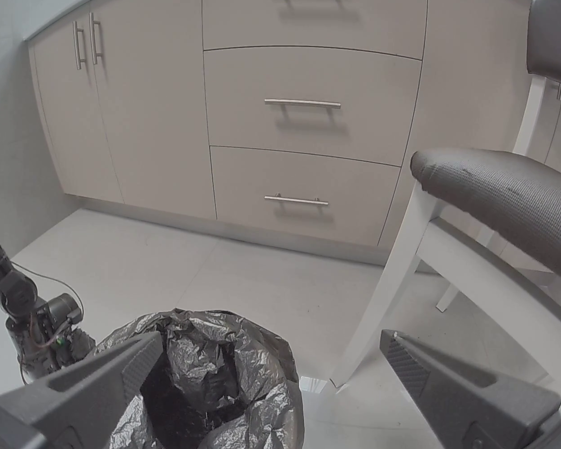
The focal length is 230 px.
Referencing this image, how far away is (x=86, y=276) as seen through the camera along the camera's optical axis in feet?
1.863

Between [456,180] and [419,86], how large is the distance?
361 mm

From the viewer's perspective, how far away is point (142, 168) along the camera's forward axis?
617 mm

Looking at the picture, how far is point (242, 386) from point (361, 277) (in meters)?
0.532

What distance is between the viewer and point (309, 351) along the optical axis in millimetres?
466

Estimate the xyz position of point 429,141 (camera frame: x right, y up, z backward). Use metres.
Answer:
(0.316, 0.171, -0.425)

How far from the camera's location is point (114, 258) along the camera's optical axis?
64.7 cm

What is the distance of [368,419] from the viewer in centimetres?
34.4

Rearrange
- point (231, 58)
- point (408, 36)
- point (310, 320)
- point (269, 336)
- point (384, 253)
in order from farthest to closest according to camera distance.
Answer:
point (384, 253) > point (310, 320) > point (231, 58) > point (408, 36) > point (269, 336)

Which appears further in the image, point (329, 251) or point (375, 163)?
point (329, 251)

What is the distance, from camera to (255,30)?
373mm

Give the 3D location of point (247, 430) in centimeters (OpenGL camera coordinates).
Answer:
(-2.8, -19.1, -17.1)

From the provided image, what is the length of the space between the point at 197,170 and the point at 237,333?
0.476 m

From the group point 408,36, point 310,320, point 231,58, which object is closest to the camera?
point 408,36

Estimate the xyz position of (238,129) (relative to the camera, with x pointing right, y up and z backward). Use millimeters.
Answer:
(-96, 218, -502)

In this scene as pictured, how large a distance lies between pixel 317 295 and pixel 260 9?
0.669 m

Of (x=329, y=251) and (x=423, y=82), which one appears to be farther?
(x=329, y=251)

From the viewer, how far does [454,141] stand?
0.411 metres

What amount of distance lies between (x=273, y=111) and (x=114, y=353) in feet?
1.627

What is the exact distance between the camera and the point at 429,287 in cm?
62.1

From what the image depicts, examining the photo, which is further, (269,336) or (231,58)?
(231,58)

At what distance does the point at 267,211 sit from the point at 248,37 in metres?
0.411

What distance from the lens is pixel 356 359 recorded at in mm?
331
